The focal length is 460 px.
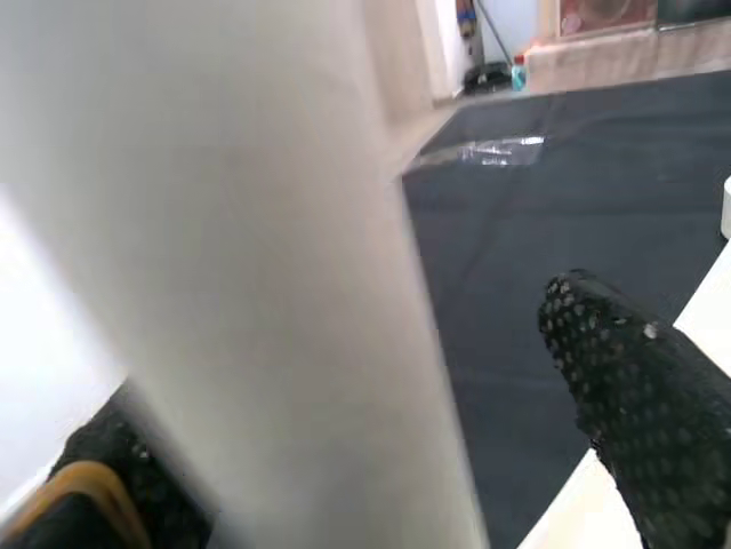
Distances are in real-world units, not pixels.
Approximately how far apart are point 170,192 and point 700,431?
7.2 cm

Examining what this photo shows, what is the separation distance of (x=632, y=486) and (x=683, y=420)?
0.015m

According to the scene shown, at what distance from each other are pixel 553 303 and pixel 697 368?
0.029m

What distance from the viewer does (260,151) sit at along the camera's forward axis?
1.91 inches

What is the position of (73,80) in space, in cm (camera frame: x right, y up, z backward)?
(-2.9, 1.9, -4.5)

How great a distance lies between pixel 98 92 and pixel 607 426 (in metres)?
0.084

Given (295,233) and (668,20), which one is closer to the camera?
(295,233)

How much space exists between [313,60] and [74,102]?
0.081ft

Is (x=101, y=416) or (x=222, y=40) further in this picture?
(x=101, y=416)

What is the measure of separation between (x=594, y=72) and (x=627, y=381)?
0.994m

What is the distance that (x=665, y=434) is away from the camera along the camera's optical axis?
63 millimetres

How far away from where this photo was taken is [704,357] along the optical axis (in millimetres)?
66

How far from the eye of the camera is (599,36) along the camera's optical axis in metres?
0.877

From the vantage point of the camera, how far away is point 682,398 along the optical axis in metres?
0.062

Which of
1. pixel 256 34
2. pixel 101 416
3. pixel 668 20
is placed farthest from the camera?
pixel 668 20

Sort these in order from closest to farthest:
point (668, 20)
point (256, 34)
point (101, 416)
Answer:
point (256, 34)
point (101, 416)
point (668, 20)

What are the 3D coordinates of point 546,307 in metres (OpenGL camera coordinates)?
(0.037, -0.008, -0.093)

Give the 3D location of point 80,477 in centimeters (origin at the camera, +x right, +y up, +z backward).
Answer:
(-3.6, -2.6, -5.7)

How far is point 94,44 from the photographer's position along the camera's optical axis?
0.043 m

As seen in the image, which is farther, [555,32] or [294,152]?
[555,32]

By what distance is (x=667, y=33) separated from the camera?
809mm

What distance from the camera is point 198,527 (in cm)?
6.8

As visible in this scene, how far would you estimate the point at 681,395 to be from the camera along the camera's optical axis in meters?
0.062
